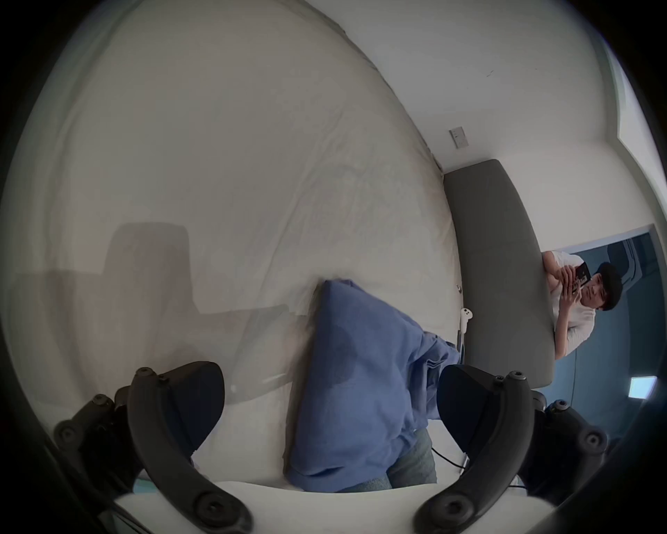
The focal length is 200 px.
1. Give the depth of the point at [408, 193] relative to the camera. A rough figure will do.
Approx. 414 millimetres.
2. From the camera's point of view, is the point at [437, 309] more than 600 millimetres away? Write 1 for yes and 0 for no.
0
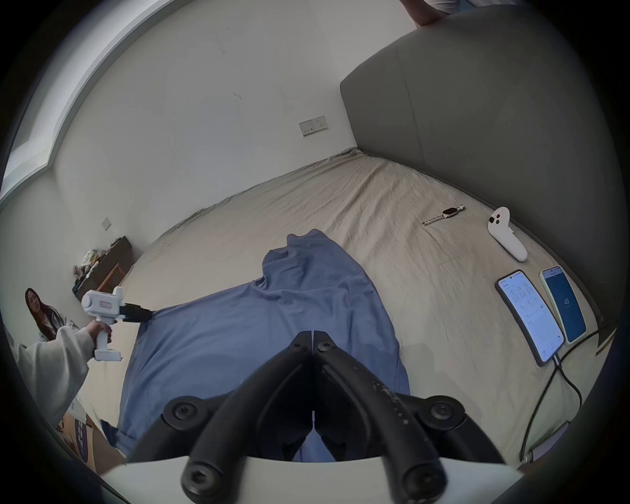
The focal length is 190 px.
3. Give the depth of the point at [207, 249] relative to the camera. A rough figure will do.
Approx. 652 millimetres.
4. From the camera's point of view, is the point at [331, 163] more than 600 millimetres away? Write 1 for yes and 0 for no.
1
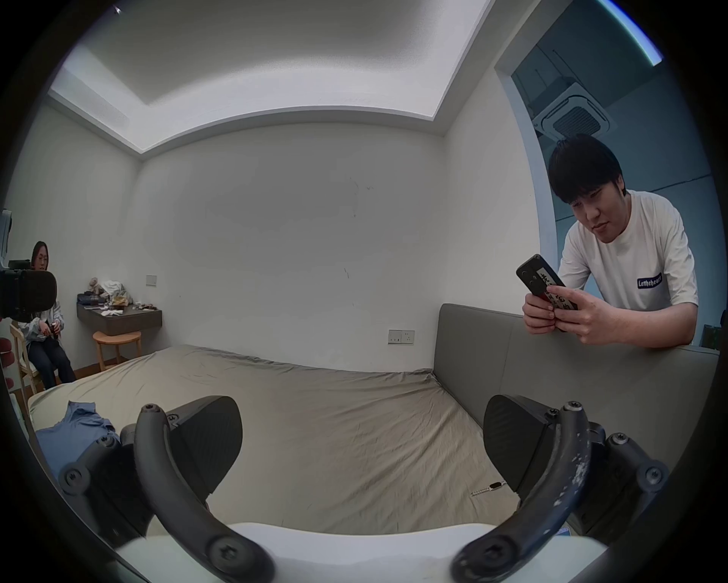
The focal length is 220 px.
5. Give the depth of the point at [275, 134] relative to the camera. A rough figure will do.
Approx. 1356 millimetres.
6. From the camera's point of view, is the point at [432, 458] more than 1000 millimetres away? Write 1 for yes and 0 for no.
0
